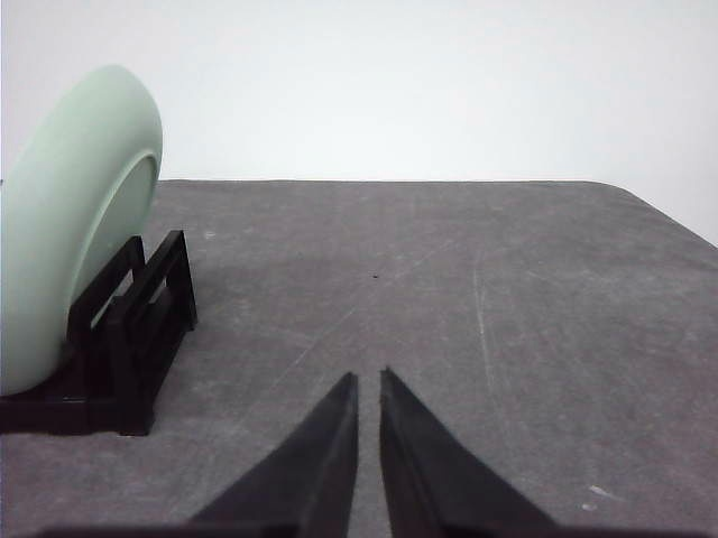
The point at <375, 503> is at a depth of 10.1 inches.
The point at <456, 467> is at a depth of 3.2 inches.
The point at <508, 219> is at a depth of 24.2 inches.
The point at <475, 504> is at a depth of 2.8 inches.
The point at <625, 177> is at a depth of 29.4 inches.
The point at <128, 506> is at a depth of 9.9 inches.
